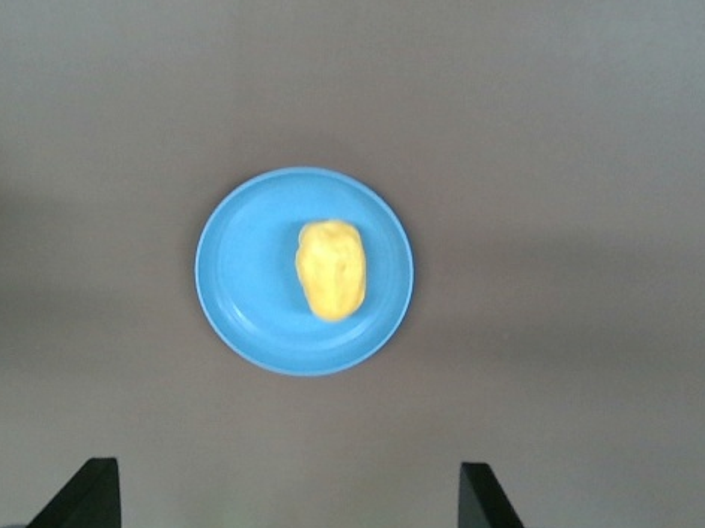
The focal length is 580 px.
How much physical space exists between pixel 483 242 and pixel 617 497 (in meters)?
0.329

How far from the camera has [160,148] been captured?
0.516 metres

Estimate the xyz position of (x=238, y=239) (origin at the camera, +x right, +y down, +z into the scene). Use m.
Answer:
(-0.106, -0.023, 0.533)

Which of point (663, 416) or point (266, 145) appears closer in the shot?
point (266, 145)

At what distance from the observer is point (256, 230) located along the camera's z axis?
533 millimetres

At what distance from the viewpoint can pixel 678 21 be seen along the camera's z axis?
497 mm

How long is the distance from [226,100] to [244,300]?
18.5 centimetres

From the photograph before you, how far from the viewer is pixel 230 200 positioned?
0.512m

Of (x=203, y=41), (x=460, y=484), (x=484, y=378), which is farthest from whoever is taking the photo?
(x=484, y=378)

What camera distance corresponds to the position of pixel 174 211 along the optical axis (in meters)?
0.532

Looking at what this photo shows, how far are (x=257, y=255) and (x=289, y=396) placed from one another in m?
0.153

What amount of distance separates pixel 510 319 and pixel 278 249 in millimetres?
235

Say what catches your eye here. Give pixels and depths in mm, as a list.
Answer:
- plated potato (332, 270): 490 mm

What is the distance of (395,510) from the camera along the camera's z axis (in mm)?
630

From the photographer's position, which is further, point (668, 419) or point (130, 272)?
point (668, 419)

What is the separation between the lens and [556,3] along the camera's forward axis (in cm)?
49.1

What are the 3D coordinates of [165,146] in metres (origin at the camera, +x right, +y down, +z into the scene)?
(-0.170, -0.106, 0.516)

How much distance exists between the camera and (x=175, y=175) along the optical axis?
523 millimetres
